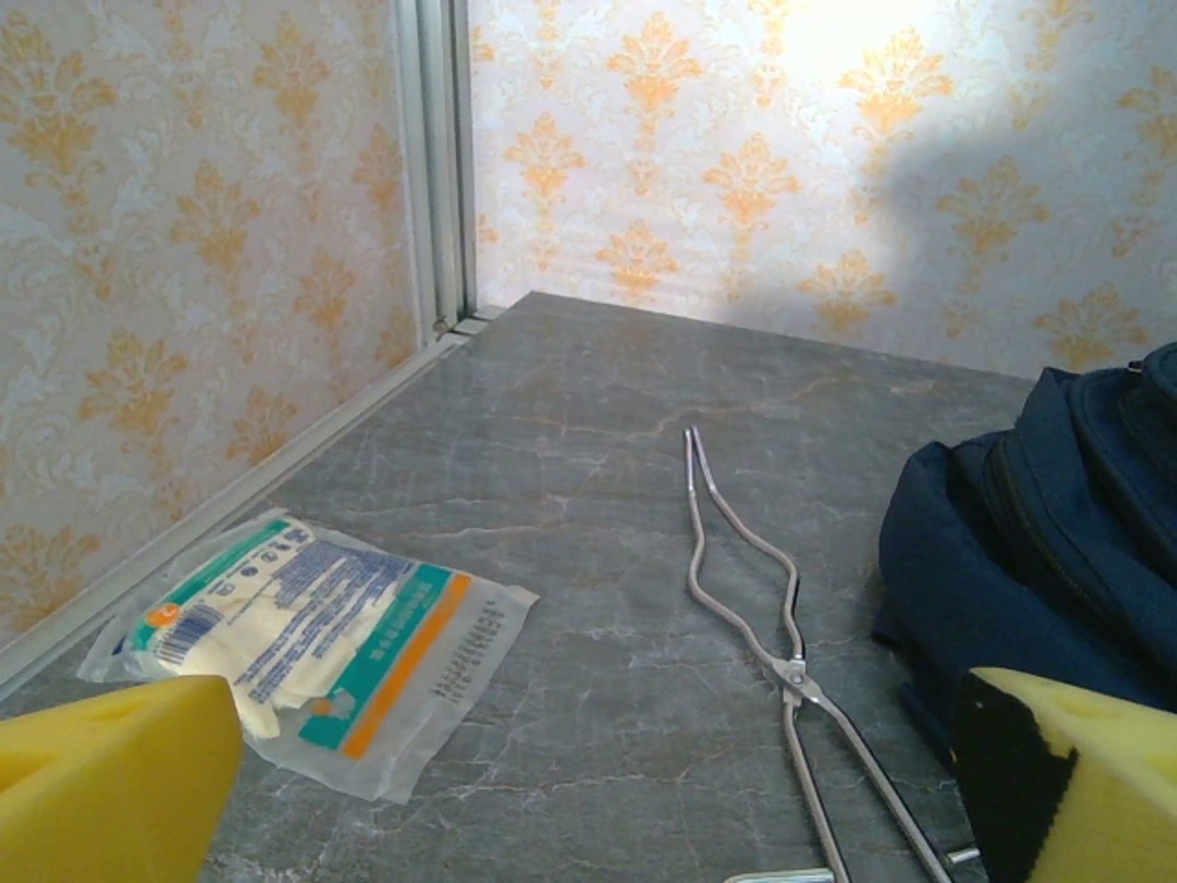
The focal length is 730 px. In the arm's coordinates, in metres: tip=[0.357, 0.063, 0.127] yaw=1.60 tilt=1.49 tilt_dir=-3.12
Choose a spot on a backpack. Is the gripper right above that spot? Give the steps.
Backpack: at (1049, 554)
Going straight down, the gripper lands: below the image
Error right in the image ≈ 0.137 m
Error up in the image ≈ 0.101 m
Image right, in the arm's axes = (cos(yaw), sin(yaw)) = (cos(1.60), sin(1.60)) = (-0.029, 1.000)
Image up, in the arm's axes = (-sin(yaw), cos(yaw)) = (-1.000, -0.029)
Move = error right · image right + error up · image up = 0.137 · (-0.029, 1.000) + 0.101 · (-1.000, -0.029) = (-0.105, 0.134) m
Goal = tip + move = (0.357, 0.063) + (-0.105, 0.134) = (0.252, 0.197) m
Distance to move = √((-0.105)² + 0.134²) = 0.170 m
Lined up (within 0.02 m)? 0.170 ≥ 0.02, so no
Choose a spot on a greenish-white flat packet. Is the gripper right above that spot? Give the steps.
Greenish-white flat packet: at (304, 635)
Going straight down, the gripper lands: below the image
Error right in the image ≈ -0.092 m
Error up in the image ≈ 0.117 m
Image right, in the arm's axes = (cos(yaw), sin(yaw)) = (cos(1.60), sin(1.60)) = (-0.029, 1.000)
Image up, in the arm's axes = (-sin(yaw), cos(yaw)) = (-1.000, -0.029)
Move = error right · image right + error up · image up = -0.092 · (-0.029, 1.000) + 0.117 · (-1.000, -0.029) = (-0.114, -0.095) m
Goal = tip + move = (0.357, 0.063) + (-0.114, -0.095) = (0.243, -0.032) m
Distance to move = √((-0.114)² + (-0.095)²) = 0.148 m
Lined up (within 0.02 m)? 0.148 ≥ 0.02, so no
